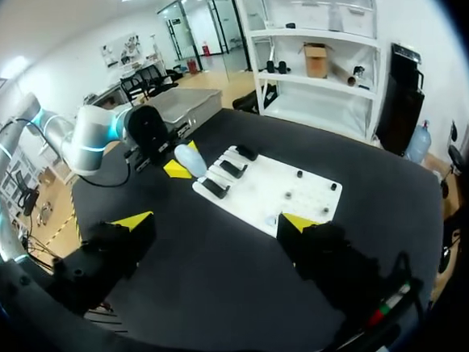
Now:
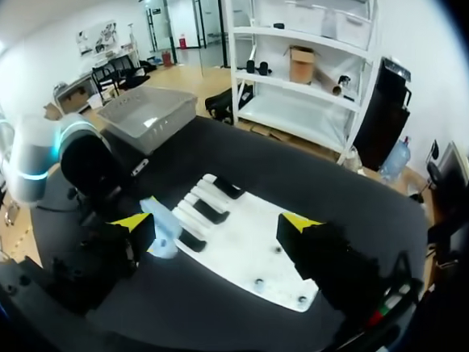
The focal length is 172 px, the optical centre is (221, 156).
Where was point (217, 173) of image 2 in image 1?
[240, 144]
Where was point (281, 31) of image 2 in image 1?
[293, 30]
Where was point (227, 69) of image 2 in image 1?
[251, 72]
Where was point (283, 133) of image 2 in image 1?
[308, 127]
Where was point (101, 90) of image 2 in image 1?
[131, 99]
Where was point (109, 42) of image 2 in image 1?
[134, 54]
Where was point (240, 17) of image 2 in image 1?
[255, 21]
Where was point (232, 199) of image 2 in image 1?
[251, 161]
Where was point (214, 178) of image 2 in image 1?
[237, 148]
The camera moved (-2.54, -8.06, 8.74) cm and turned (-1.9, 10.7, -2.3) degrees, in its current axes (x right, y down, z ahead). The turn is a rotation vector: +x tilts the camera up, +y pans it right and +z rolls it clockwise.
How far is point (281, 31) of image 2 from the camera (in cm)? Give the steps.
Same point in image 1: (293, 30)
Lens distortion: too large to triangulate
Depth by eye: about 91.9 cm
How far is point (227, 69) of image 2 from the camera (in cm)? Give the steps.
Same point in image 1: (251, 72)
Lens distortion: too large to triangulate
Depth by eye: about 322.0 cm
